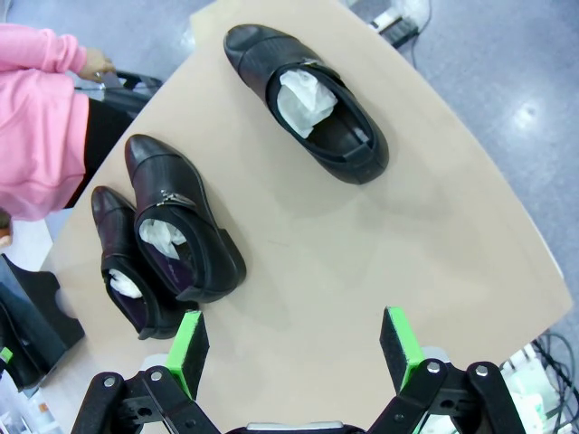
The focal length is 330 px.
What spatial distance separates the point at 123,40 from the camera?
1.654 metres

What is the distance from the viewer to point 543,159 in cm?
98.0

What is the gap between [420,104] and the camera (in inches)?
13.23

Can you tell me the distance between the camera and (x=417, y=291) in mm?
351

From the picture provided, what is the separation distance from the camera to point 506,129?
102.8cm

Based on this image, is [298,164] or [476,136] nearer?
[298,164]

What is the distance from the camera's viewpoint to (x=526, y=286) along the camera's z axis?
0.305 metres

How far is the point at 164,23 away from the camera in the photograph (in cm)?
154.9

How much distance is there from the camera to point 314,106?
309mm

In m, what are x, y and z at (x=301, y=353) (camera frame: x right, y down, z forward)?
(0.016, 0.168, 0.403)

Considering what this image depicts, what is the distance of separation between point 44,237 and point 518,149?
2943 millimetres

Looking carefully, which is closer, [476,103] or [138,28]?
[476,103]

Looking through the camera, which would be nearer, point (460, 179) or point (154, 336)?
point (460, 179)

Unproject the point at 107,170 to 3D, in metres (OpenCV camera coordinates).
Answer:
(-0.316, -0.093, 0.504)

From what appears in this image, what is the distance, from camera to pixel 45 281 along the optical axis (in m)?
0.550

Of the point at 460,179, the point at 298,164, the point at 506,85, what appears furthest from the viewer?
the point at 506,85

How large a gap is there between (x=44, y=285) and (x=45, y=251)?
6.572 ft

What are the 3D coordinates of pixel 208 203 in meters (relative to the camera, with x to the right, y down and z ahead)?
(-0.106, -0.027, 0.422)

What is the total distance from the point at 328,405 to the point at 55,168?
66.4 cm

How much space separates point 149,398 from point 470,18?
153.3 cm

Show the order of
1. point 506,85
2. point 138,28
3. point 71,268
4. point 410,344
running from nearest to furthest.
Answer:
point 410,344 → point 71,268 → point 506,85 → point 138,28

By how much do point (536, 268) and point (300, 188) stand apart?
0.985ft

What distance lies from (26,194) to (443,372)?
74.8 centimetres
